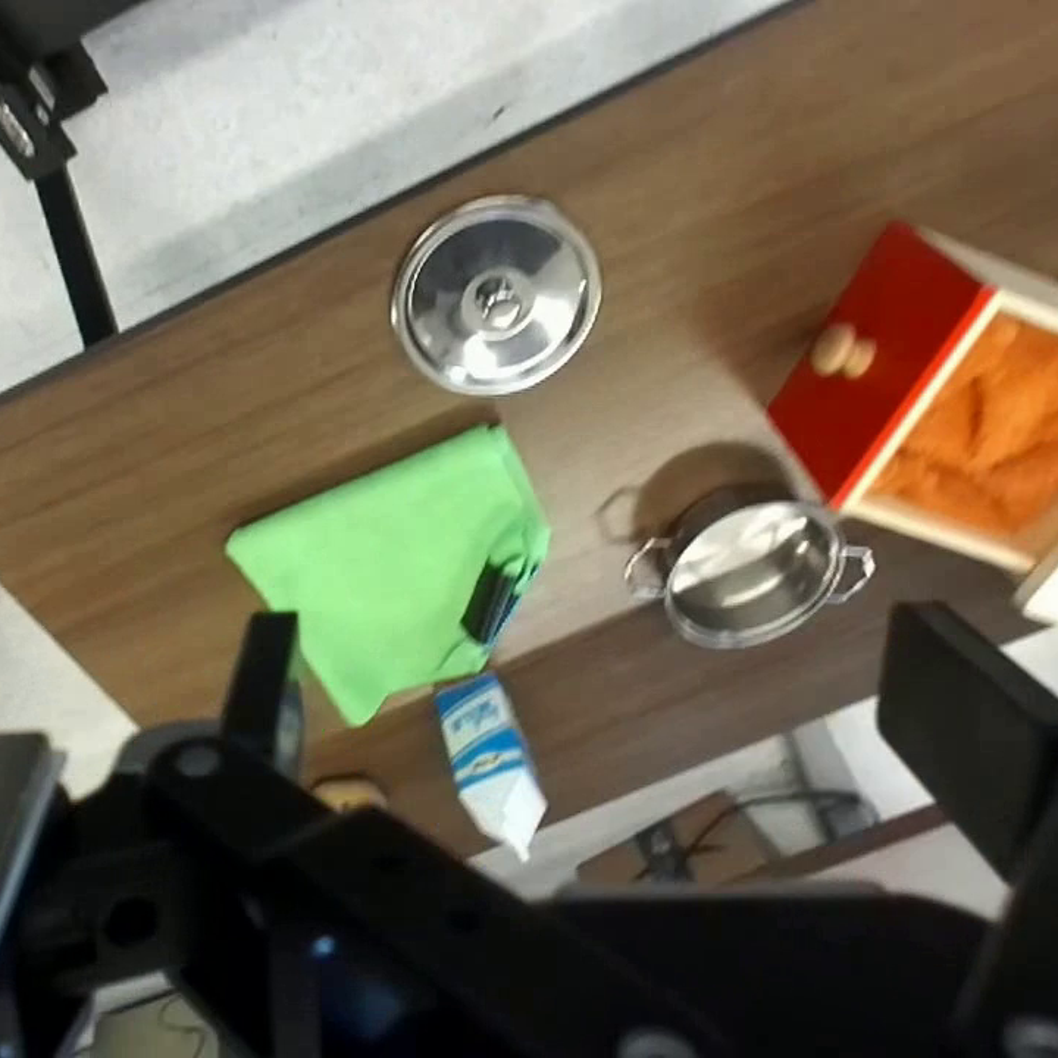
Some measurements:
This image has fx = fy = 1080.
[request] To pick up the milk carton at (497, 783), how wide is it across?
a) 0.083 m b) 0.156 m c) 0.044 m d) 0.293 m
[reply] c
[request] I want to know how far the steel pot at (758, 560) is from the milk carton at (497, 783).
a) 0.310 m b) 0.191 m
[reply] b
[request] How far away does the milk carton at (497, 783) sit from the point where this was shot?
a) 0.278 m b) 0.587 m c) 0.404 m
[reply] b
